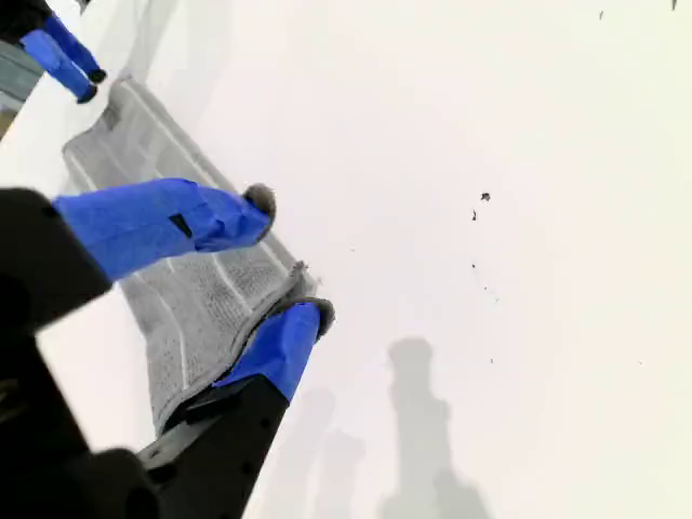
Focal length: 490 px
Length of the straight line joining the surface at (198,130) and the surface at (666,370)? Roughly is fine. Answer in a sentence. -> The 3D distance between the surface at (198,130) and the surface at (666,370) comes to 30cm.
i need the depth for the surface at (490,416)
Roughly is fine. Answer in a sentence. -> Seen from the camera, the surface at (490,416) lies at a depth of 17cm.
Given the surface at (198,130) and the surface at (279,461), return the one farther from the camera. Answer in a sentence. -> Looking at the surface at (198,130) and the surface at (279,461), the one further back is the surface at (198,130).
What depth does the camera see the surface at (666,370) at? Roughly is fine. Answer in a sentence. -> Looking through the camera, the surface at (666,370) is about 14cm away.
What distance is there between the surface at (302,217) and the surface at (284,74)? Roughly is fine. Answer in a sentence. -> The vector from the surface at (302,217) to the surface at (284,74) has a length of 10cm.
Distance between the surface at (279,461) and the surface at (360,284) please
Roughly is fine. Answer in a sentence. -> The straight-line distance between the surface at (279,461) and the surface at (360,284) is 8cm.
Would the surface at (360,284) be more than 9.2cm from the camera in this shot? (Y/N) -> Y
